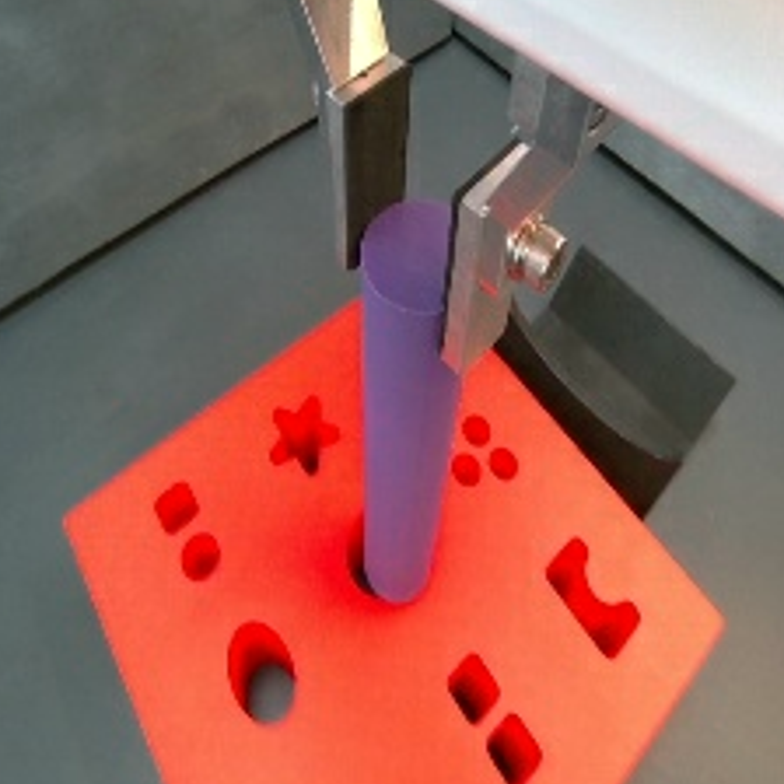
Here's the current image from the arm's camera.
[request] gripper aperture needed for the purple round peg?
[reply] Approximately 2.7 centimeters.
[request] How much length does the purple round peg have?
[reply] Best guess, 14.1 centimeters.
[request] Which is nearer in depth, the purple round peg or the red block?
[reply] That would be the purple round peg.
